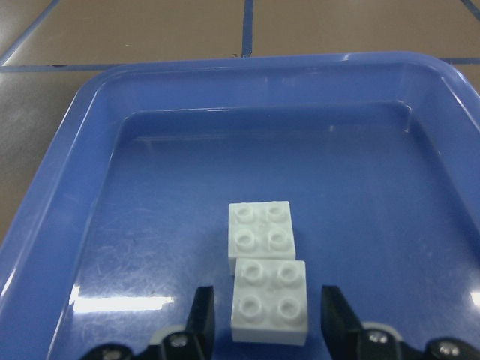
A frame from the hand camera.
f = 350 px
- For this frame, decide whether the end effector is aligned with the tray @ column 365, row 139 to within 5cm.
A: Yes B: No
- B
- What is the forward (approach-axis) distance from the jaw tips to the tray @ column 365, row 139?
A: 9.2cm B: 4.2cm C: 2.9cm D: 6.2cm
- A
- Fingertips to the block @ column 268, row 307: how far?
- 1.5cm
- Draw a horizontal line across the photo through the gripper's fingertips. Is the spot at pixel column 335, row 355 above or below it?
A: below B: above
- A
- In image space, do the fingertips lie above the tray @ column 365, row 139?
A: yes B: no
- B
